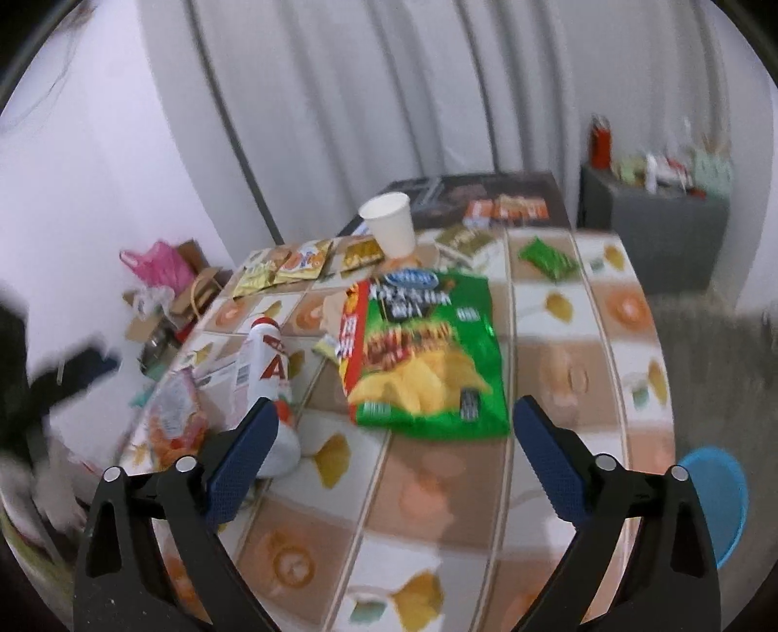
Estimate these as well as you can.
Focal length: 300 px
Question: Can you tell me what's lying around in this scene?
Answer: There's a green chip bag, a white bottle with a red cap, a white cup and several small snack packets on a patterned table, with grey curtains behind.

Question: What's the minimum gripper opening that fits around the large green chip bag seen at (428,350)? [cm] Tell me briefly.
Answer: Around 15.0 centimetres across.

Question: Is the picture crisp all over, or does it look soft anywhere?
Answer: Soft and a bit blurry

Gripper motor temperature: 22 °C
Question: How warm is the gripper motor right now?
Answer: The gripper motor is at 22 °C.

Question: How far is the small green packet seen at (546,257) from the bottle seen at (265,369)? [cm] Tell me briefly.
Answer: Best guess: 34.0 centimetres.

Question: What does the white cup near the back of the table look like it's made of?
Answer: Paper, or possibly plastic

